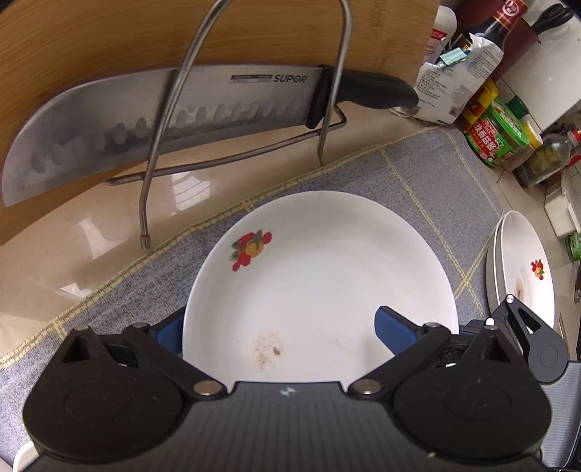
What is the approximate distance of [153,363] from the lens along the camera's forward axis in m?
0.068

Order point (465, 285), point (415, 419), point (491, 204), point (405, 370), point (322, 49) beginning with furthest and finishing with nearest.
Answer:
point (491, 204) > point (465, 285) > point (322, 49) > point (405, 370) > point (415, 419)

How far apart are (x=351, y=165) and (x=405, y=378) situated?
18.8cm

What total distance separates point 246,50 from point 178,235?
113 mm

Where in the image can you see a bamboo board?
[109, 40]

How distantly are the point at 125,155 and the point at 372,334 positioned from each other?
18.0 centimetres

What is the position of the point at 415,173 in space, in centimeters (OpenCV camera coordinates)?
(13.0, -7.2, 24.7)

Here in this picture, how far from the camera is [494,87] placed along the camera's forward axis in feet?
0.776

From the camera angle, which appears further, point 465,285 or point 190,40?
point 465,285

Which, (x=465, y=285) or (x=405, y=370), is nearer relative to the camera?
(x=405, y=370)

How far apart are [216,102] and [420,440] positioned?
14.0 centimetres

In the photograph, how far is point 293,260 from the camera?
6.60 inches

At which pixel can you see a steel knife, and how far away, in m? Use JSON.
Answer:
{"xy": [204, 97], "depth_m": 0.102}

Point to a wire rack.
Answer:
[173, 98]

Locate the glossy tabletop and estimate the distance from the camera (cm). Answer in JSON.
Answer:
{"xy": [65, 254], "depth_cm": 13.3}

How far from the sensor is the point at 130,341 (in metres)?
0.077

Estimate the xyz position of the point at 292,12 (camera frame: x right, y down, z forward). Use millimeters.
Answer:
(3, -112, 95)

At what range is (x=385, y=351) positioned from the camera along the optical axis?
17.0 cm

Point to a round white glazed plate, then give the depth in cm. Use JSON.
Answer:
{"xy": [319, 283], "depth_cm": 17.1}

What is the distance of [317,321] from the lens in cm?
16.3

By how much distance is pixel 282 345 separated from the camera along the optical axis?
0.151m

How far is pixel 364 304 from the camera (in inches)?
6.93
